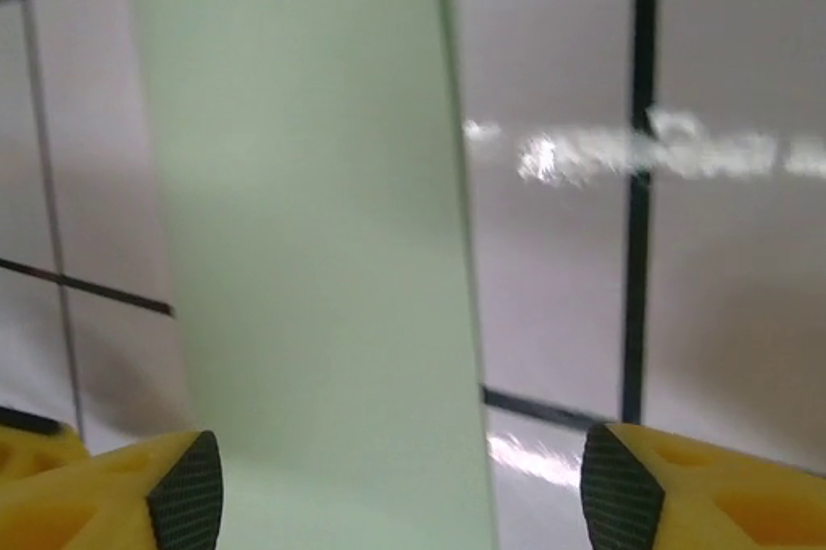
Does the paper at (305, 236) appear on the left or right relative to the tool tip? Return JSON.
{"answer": "left"}

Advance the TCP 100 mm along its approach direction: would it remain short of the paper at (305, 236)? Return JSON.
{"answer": false}

